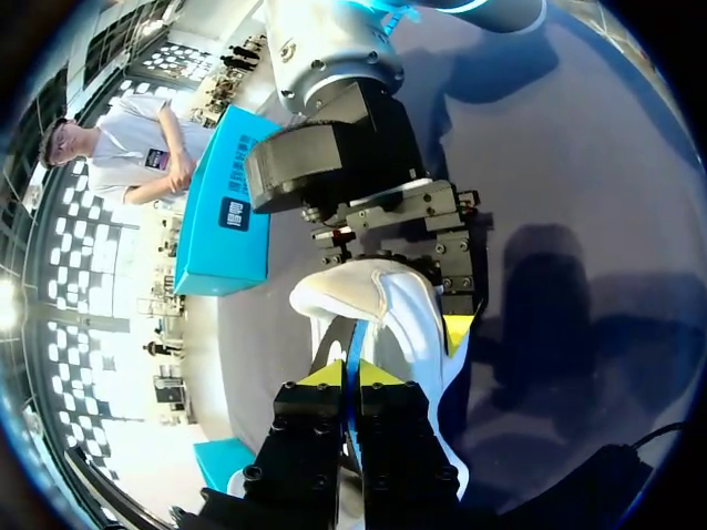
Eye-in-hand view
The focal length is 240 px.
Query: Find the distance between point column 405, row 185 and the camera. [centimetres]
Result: ~12.3 cm
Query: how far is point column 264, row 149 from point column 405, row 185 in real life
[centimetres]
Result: ~7.6 cm
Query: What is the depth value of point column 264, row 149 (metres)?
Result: ~0.086 m
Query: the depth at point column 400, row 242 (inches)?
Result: ~8.6 in
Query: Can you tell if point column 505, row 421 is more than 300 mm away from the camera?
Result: No
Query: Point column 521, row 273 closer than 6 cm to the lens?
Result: No
